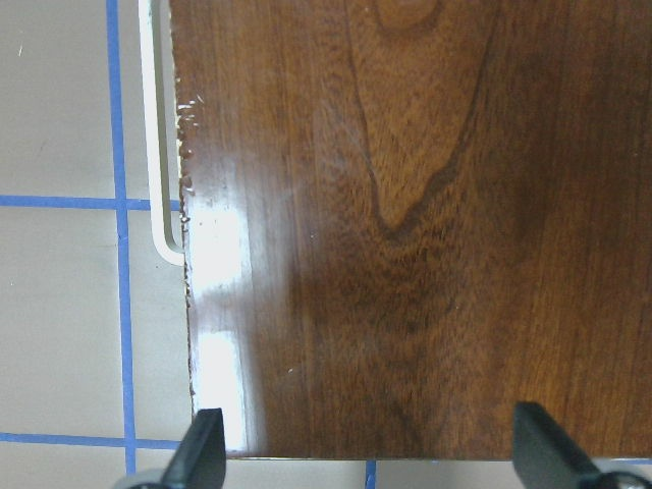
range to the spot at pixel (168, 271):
0.448 m
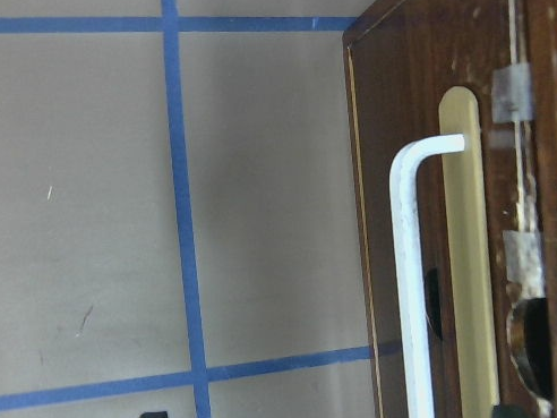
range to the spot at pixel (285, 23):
0.375 m
